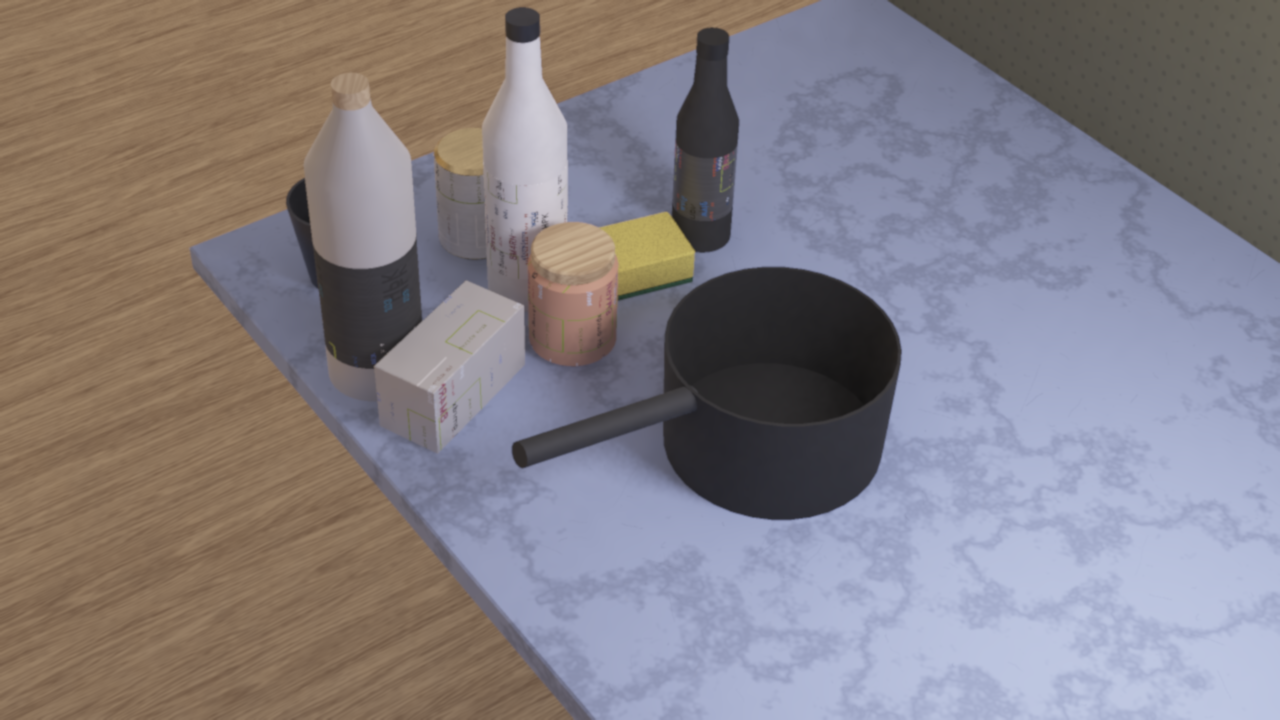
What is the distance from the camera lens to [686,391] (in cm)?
150.3

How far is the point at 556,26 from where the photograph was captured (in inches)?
144.75

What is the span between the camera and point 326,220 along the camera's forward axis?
1.517 meters

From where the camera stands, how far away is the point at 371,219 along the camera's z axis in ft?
4.956

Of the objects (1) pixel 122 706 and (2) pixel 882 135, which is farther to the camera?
(1) pixel 122 706

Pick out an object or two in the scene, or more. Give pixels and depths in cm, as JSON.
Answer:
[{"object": "bottle", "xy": [706, 149], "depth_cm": 172.9}]

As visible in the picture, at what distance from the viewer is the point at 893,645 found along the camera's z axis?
1462 millimetres

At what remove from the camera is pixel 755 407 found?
5.415 ft

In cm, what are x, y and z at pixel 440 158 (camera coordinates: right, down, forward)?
(-18.8, -19.0, 173.4)

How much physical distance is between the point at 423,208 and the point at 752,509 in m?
0.517

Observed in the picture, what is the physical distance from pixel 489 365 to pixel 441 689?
3.177 ft

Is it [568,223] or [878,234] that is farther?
[878,234]

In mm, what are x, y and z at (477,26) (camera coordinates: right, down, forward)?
(-324, -664, 3669)

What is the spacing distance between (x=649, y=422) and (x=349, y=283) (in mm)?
288

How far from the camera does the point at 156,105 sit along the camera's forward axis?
344.2cm

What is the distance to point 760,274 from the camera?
63.92 inches

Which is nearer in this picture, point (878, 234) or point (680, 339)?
point (680, 339)

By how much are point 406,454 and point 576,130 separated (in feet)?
1.647
